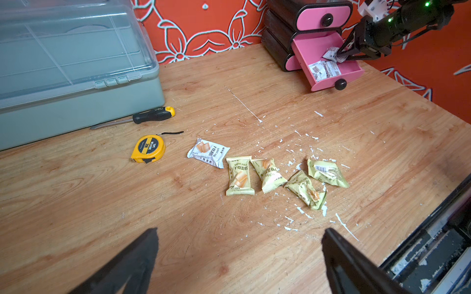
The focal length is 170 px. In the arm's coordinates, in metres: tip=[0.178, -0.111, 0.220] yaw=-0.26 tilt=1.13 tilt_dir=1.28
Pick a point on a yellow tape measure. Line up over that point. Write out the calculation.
Yellow tape measure: pixel (149, 149)
Where the gripper would land: (230, 263)
Offset right in the picture ~ -0.173 m
Offset up in the picture ~ 0.185 m
Picture right, in the arm's axes = (cos(yaw), sin(yaw)) = (cos(-0.26), sin(-0.26)) = (0.966, -0.257)
Picture up, in the arm's axes = (-sin(yaw), cos(yaw)) = (0.257, 0.966)
Move = offset right * picture right + offset up * picture up = -0.173 * (0.966, -0.257) + 0.185 * (0.257, 0.966) = (-0.120, 0.223) m
New position = tip + move = (0.178, -0.111) + (-0.120, 0.223) = (0.058, 0.112) m
Distance to move = sqrt((-0.120)**2 + 0.223**2) = 0.253 m
Lined up before moving (within 0.02 m)? 0.253 >= 0.02, so no
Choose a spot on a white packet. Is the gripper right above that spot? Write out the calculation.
White packet: pixel (210, 152)
Where the gripper would land: (230, 263)
Offset right in the picture ~ -0.047 m
Offset up in the picture ~ 0.182 m
Picture right, in the arm's axes = (cos(yaw), sin(yaw)) = (cos(-0.26), sin(-0.26)) = (0.966, -0.257)
Picture up, in the arm's axes = (-sin(yaw), cos(yaw)) = (0.257, 0.966)
Move = offset right * picture right + offset up * picture up = -0.047 * (0.966, -0.257) + 0.182 * (0.257, 0.966) = (0.001, 0.188) m
New position = tip + move = (0.178, -0.111) + (0.001, 0.188) = (0.179, 0.077) m
Distance to move = sqrt(0.001**2 + 0.188**2) = 0.188 m
Lined up (within 0.02 m)? 0.188 >= 0.02, so no
